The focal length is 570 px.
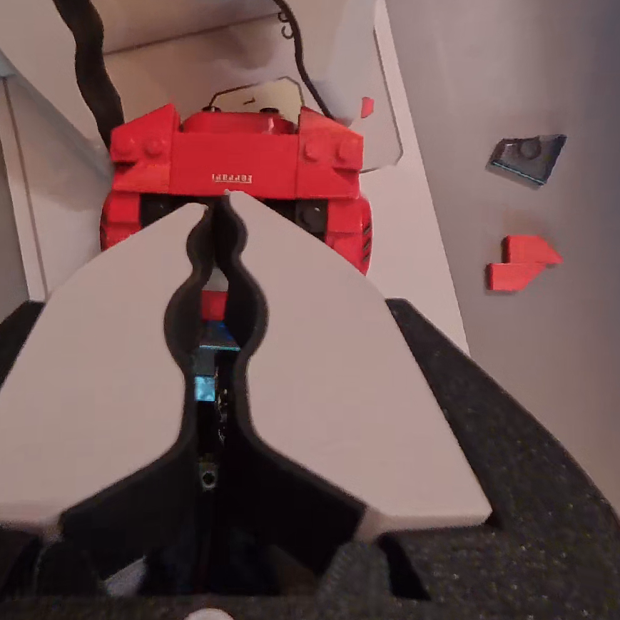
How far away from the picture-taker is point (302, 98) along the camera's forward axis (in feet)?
0.561

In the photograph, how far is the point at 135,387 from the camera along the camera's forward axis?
78mm

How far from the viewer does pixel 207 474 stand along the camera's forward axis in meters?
0.169

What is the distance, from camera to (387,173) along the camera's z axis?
6.89 inches

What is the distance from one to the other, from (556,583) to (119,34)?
0.164 meters

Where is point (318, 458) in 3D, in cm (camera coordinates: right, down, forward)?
(0.0, 1.8, 7.3)

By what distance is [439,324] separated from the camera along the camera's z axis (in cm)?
17.9

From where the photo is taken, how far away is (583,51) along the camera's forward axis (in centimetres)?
17.8

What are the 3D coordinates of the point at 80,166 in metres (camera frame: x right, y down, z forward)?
(-0.073, -0.045, 0.168)

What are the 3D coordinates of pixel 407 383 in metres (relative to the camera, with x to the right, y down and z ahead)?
(0.013, 0.010, 0.085)

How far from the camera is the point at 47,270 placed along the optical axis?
170mm

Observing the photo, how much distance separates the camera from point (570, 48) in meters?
0.177

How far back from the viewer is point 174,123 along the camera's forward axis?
0.465 ft
